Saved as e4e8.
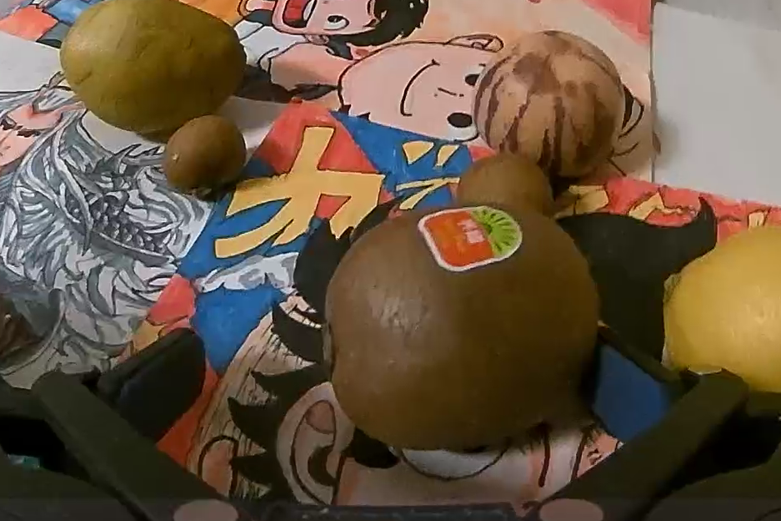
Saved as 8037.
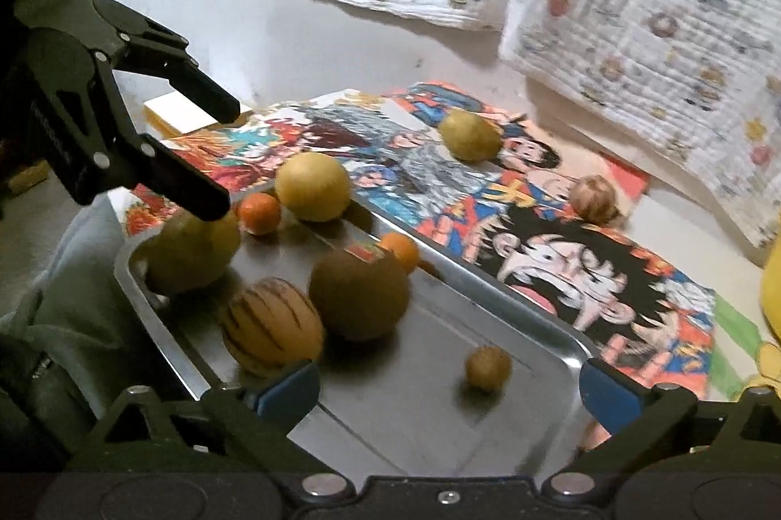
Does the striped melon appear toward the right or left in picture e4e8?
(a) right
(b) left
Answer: a
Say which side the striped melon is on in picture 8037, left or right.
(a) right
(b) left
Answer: b
